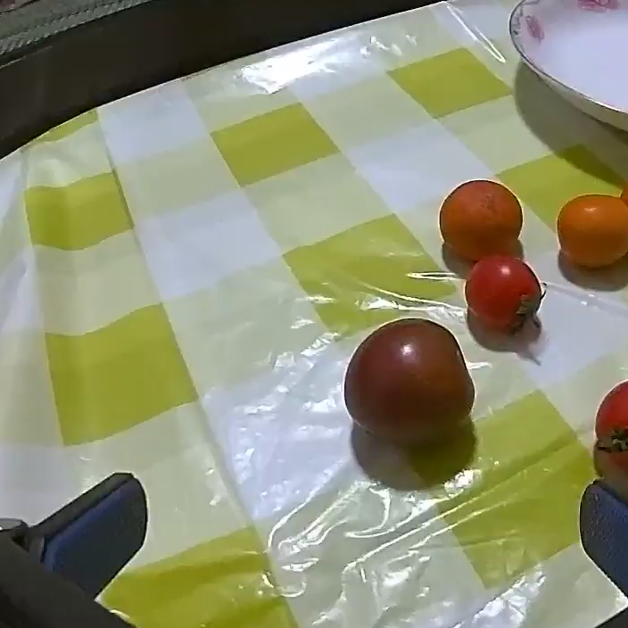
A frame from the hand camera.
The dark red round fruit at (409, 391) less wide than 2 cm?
no
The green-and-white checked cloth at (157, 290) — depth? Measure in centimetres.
27.8
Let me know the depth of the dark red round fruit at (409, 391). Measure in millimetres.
201
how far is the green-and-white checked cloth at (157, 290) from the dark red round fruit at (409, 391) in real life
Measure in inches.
5.2
